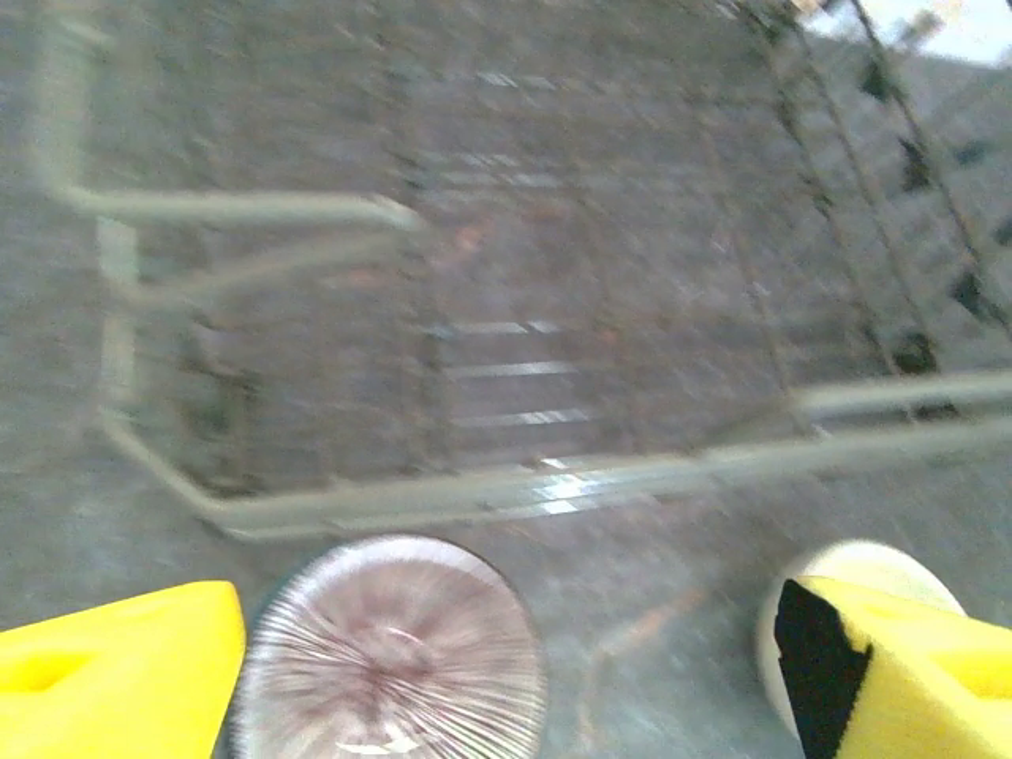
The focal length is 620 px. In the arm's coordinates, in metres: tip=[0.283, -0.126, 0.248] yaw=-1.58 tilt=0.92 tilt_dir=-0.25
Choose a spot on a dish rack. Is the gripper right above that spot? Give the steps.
Dish rack: at (585, 253)
Spot straight below the gripper: (377, 644)
Offset right in the image ≈ 0.128 m
Offset up in the image ≈ 0.251 m
Image right, in the arm's axes = (cos(yaw), sin(yaw)) = (cos(-1.58), sin(-1.58)) = (-0.009, -1.000)
Image up, in the arm's axes = (-sin(yaw), cos(yaw)) = (1.000, -0.009)
Move = offset right × image right + offset up × image up = 0.128 × (-0.009, -1.000) + 0.251 × (1.000, -0.009) = (0.250, -0.130) m
Goal = tip + move = (0.283, -0.126) + (0.250, -0.130) = (0.533, -0.256) m
Distance to move = √(0.250² + (-0.130)²) = 0.282 m
Lined up (within 0.02 m)? 0.282 ≥ 0.02, so no
